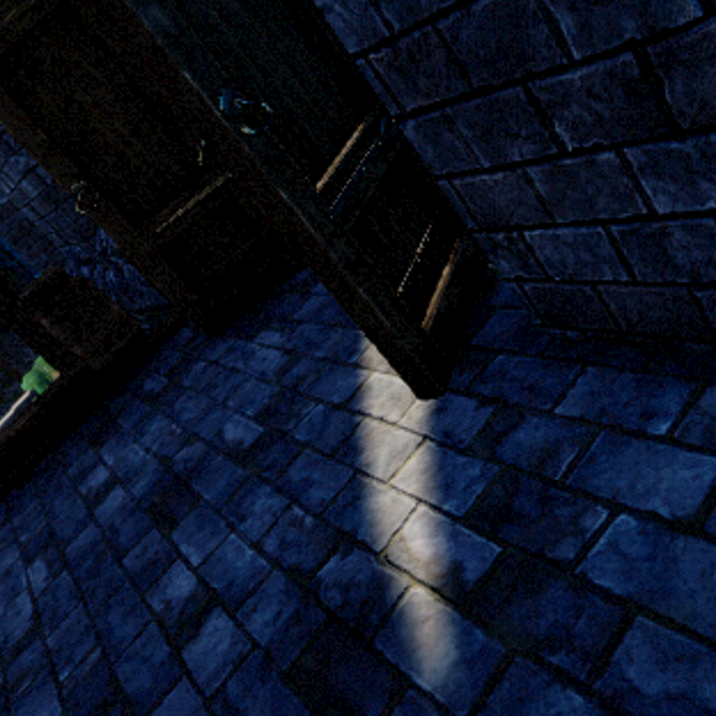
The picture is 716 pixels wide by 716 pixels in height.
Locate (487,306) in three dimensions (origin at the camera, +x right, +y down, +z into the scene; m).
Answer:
(0.47, -0.18, 2.59)

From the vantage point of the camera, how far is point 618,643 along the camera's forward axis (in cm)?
133

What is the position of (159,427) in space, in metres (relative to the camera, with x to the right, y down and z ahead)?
(-1.00, 0.36, 3.81)

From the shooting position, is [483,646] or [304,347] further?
[304,347]

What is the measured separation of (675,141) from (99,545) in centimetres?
278

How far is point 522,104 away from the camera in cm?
153

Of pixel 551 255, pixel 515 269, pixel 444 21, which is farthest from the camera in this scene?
pixel 515 269

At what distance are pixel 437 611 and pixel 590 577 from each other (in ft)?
1.25

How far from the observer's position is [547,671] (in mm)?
1387

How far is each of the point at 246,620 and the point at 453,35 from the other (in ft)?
5.35

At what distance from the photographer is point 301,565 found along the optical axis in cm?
215

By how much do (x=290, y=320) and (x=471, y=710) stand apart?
8.45 ft

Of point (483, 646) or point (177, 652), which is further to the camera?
point (177, 652)

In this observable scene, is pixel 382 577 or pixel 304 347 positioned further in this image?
pixel 304 347

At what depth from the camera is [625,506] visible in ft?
5.09

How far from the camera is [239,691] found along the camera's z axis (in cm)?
192

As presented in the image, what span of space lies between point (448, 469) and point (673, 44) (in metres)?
1.23

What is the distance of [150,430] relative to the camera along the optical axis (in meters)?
3.88

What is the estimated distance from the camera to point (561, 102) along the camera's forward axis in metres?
1.45

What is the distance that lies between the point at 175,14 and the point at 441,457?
1.36 m

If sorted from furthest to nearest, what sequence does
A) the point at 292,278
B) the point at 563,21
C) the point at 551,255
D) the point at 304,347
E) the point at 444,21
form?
the point at 292,278 → the point at 304,347 → the point at 551,255 → the point at 444,21 → the point at 563,21

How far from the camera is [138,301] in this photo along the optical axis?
6280 mm

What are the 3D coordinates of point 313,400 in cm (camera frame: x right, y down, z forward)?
(-17, 17, 292)
